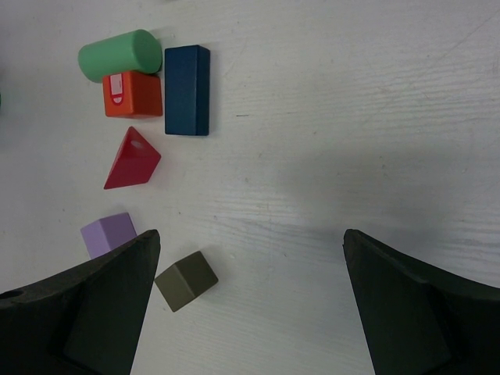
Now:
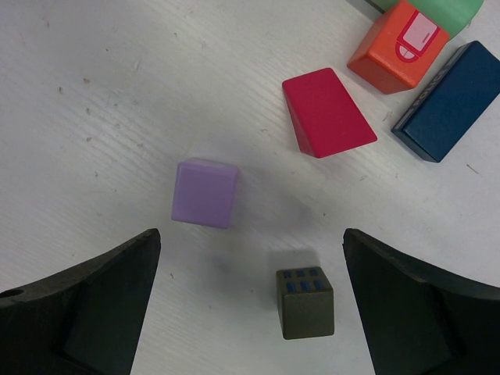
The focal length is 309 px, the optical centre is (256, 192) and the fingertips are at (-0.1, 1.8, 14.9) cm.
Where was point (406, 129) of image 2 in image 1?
[167, 130]
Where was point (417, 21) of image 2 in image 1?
[112, 80]
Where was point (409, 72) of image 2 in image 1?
[124, 107]
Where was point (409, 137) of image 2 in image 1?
[172, 133]
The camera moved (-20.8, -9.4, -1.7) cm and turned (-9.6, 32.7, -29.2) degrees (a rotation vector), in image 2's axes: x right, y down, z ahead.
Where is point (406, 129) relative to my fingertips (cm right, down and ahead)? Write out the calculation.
In image 1: (167, 130)
Lens distortion: small
Without the rotation = (167, 130) rotated by (9.6, -32.7, 29.2) degrees = (-12, -76)
Parallax in x = -12 - 406 = -418 px
Pixels from centre = -12 - 256 = -268 px
Depth = (focal length · move right - pixels from centre · move ahead) / parallax = (309 · (-20.8) - (-268) · (-1.7)) / (-418) = (-6427.2 - 455.6) / (-418) = -6882.8 / (-418) = 16.5 cm
Right of the camera = (x - centre x) · depth / focal length = (406 - 256) · 16.5 / 309 = 8.0 cm
Down from the camera = (y - centre y) · depth / focal length = (129 - 192) · 16.5 / 309 = -3.4 cm
From the fingertips = (right, down, depth) - fingertips = (8.0, -3.4, 16.5) - (-0.1, 1.8, 14.9) = (8.1, -5.2, 1.6) cm
Would the fingertips close on that exact spot? no
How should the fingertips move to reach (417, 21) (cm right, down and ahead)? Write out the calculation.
In image 1: (112, 80)
Lens distortion: small
Without the rotation = (112, 80) rotated by (9.6, -32.7, 29.2) degrees = (-85, -240)
Parallax in x = -85 - 417 = -502 px
Pixels from centre = -85 - 256 = -341 px
Depth = (focal length · move right - pixels from centre · move ahead) / parallax = (309 · (-20.8) - (-341) · (-1.7)) / (-502) = (-6427.2 - 579.7) / (-502) = -7006.9 / (-502) = 14.0 cm
Right of the camera ≈ 7.4 cm
Down from the camera ≈ -7.9 cm
From the fingertips = (right, down, depth) - fingertips = (7.4, -7.9, 14.0) - (-0.1, 1.8, 14.9) = (7.5, -9.7, -0.9) cm
Would the fingertips close on that exact spot? no
